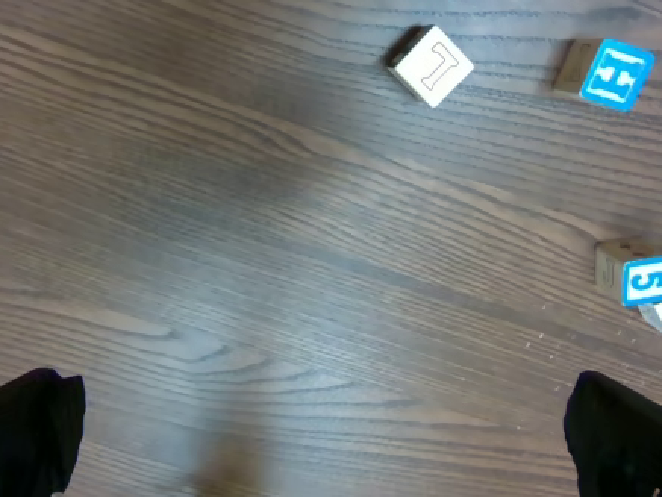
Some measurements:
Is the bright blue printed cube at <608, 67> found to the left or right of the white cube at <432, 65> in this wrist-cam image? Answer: right
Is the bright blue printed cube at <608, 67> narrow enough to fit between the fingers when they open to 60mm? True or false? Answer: True.
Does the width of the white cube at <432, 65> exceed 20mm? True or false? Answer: True.
